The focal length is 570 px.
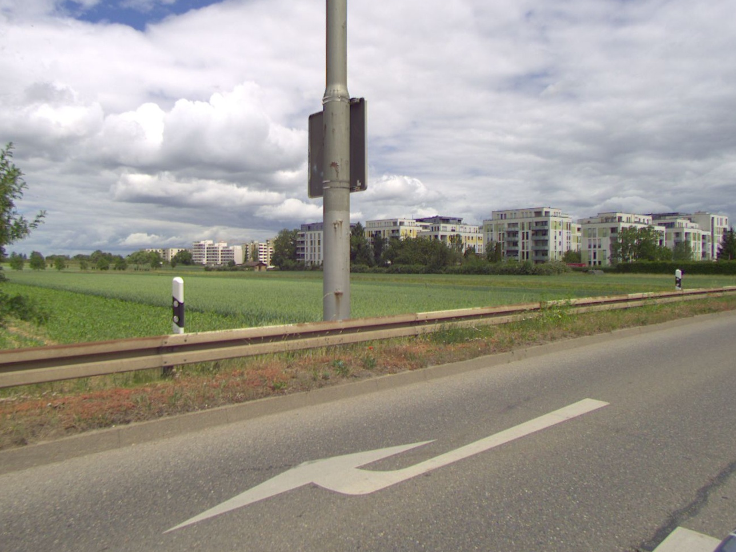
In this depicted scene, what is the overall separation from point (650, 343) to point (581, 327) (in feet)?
3.56

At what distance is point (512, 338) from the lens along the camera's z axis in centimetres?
903

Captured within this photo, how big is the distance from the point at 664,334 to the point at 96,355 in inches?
511

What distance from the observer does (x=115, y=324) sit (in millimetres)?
21128

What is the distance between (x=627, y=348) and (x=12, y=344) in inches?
635

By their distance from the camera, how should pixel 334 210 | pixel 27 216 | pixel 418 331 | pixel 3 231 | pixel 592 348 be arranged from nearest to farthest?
pixel 3 231 → pixel 27 216 → pixel 334 210 → pixel 418 331 → pixel 592 348

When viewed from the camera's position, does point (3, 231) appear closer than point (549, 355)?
Yes

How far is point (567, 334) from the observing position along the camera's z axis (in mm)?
10140

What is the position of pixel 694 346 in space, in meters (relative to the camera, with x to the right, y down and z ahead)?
(5.45, 1.13, 10.51)

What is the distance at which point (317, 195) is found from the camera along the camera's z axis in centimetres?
866

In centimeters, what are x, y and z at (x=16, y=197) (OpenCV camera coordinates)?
(-319, -68, 477)

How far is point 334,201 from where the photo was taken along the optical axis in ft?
25.3

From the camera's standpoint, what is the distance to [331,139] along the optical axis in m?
7.65

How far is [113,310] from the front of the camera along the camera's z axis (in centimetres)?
2764

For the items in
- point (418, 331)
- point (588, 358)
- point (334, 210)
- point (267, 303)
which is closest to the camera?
point (334, 210)

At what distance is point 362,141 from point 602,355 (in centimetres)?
486

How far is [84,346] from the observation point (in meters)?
15.7

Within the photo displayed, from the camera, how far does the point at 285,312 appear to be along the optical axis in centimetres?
2309

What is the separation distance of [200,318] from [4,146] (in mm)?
20782

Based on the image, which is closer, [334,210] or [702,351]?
[334,210]

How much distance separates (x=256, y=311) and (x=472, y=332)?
1765cm

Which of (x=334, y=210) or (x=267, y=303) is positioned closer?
(x=334, y=210)

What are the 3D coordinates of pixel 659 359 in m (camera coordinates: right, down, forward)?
(4.19, 1.16, 8.98)
